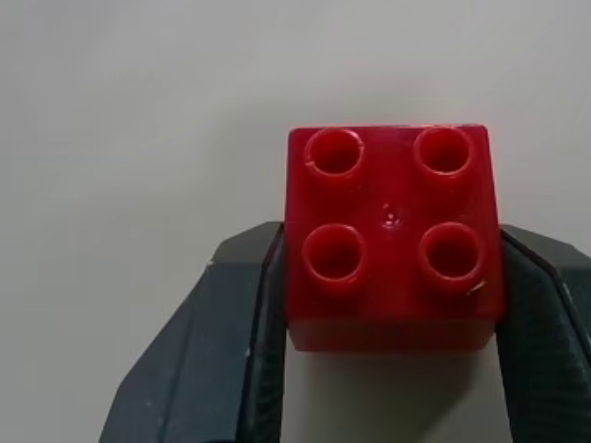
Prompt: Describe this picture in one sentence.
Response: A red toy brick with four hollow studs sits between two dark gripper fingers above a plain, pale grey surface.

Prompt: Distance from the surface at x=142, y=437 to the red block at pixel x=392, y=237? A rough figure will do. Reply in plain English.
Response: Looks like 4 cm.

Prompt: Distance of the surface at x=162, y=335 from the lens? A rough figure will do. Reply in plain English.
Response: The surface at x=162, y=335 sits about 7 cm away.

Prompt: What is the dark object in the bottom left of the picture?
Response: It looks like one of the gripper's fingers.

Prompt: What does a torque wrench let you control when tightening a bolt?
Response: It lets you control how much turning force is applied to the bolt.

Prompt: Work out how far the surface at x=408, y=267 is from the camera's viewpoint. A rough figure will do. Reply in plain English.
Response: 9 cm from the camera.

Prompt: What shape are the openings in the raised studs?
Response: They are round.

